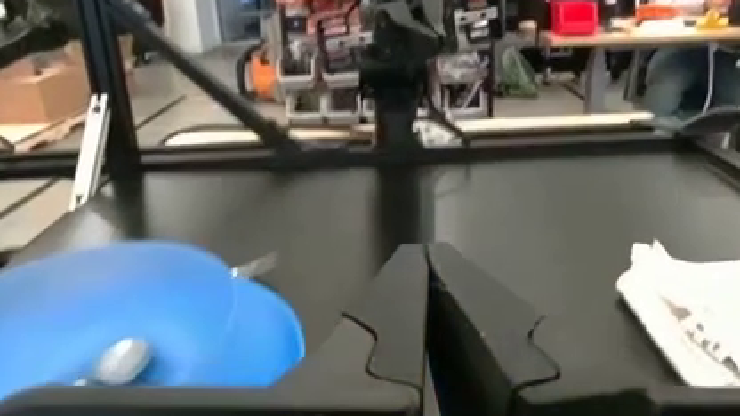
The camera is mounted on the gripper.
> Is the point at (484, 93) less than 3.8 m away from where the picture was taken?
yes
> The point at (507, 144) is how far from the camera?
By my estimate, the point at (507, 144) is 0.728 m from the camera.
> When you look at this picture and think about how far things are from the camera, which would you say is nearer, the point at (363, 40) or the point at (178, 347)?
Between the point at (363, 40) and the point at (178, 347), the one that comes first in depth is the point at (178, 347).
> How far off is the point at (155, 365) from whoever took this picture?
From the viewpoint of this photo, the point at (155, 365) is 0.372 m away.
